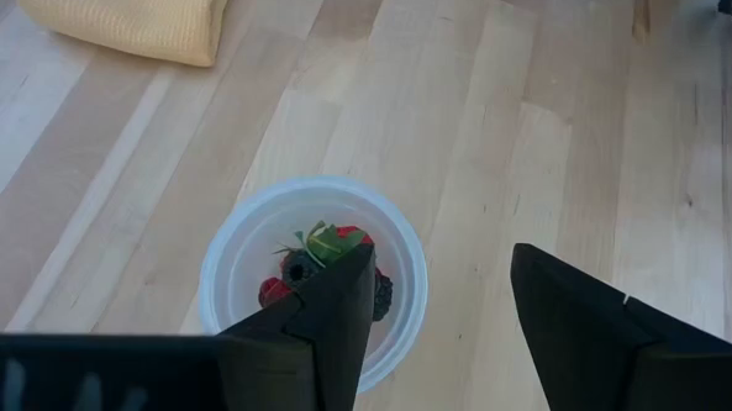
If the gripper were to line up with the orange cloth at (143,10), would it shift left or right?
A. left
B. right
-> A
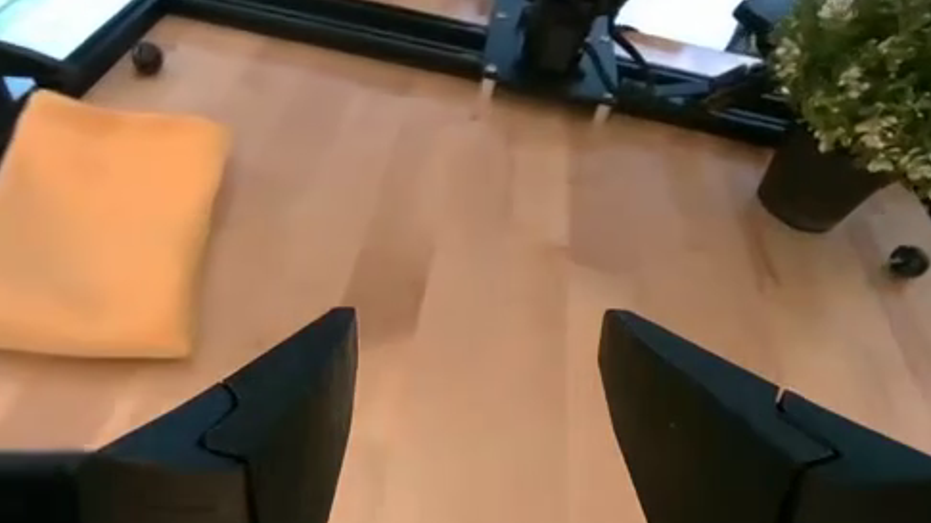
If the gripper were to line up with the orange cloth at (62,276), would it shift left or right?
A. right
B. left
-> B
